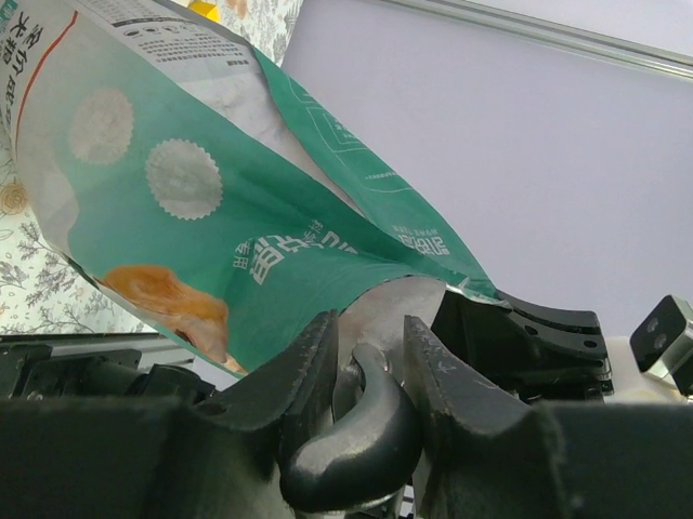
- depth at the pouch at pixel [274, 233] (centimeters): 21.8
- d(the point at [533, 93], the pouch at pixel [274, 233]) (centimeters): 82.3
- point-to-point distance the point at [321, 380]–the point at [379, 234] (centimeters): 10.9
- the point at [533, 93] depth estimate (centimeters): 87.3
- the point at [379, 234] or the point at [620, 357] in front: point at [379, 234]
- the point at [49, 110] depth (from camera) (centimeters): 26.0
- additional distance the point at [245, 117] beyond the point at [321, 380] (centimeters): 12.2
